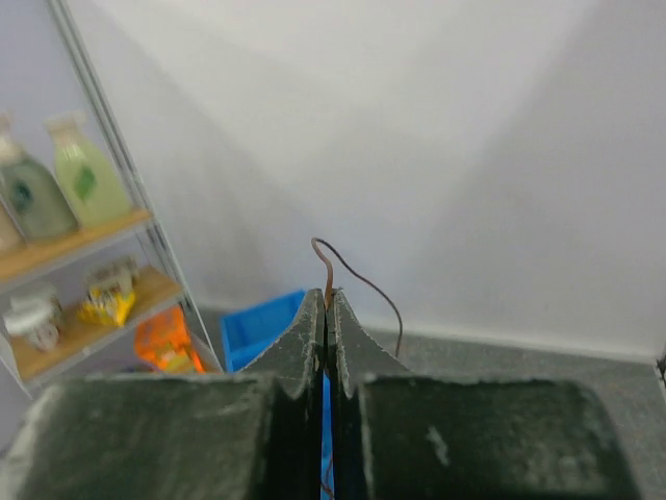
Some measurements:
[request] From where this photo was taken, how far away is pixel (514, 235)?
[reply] Around 76.1 centimeters
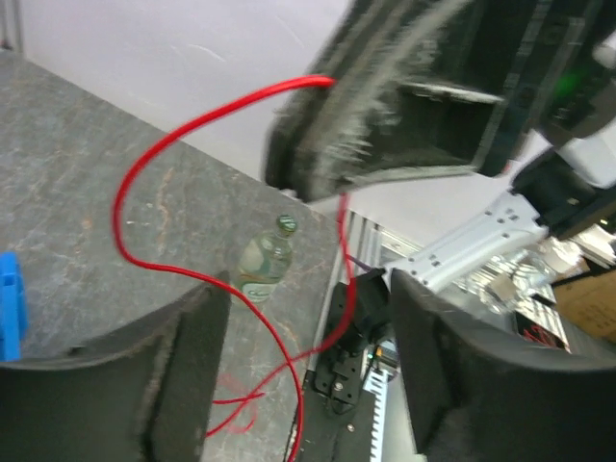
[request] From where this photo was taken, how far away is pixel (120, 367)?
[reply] Around 6.5 centimeters
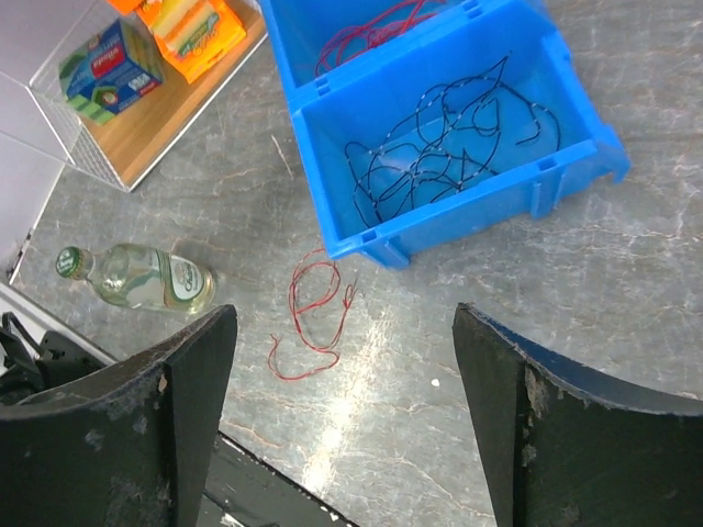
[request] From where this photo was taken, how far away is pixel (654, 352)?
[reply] Around 34.1 centimeters
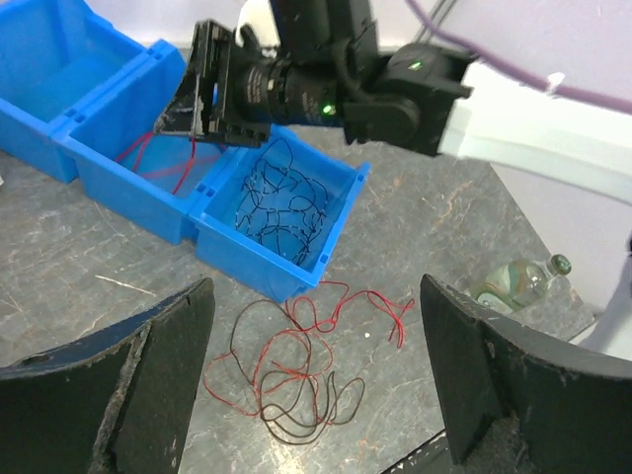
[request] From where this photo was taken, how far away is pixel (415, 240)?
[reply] Around 63.9 centimeters
